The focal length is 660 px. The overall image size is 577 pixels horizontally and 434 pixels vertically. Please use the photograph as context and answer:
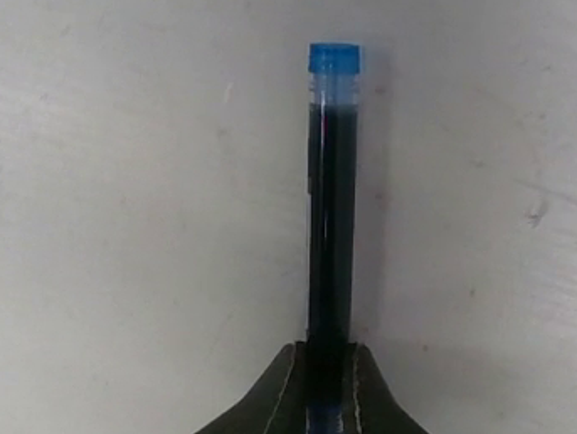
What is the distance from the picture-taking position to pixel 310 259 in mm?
140

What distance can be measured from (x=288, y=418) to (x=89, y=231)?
7.5 centimetres

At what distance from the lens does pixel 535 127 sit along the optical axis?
124 millimetres

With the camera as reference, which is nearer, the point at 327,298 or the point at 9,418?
the point at 327,298

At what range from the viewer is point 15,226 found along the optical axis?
0.533 feet

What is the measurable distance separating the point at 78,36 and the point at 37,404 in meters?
0.097

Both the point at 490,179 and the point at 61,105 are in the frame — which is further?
the point at 61,105

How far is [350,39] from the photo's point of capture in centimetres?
12.9

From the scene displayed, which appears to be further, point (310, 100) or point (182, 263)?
point (182, 263)

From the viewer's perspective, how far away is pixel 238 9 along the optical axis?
0.133 meters

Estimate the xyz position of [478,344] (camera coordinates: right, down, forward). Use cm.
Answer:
(4.2, 2.8, 14.0)

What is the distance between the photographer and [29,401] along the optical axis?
17.9cm

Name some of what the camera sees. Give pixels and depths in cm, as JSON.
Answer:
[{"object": "blue-capped pen", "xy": [330, 212], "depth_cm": 13.3}]

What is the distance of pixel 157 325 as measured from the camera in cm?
16.0

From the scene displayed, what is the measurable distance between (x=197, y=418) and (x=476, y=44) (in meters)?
0.110

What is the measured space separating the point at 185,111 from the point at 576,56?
3.05 inches

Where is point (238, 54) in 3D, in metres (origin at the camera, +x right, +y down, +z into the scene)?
(-0.010, -0.032, 0.136)

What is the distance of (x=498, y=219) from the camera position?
0.131m
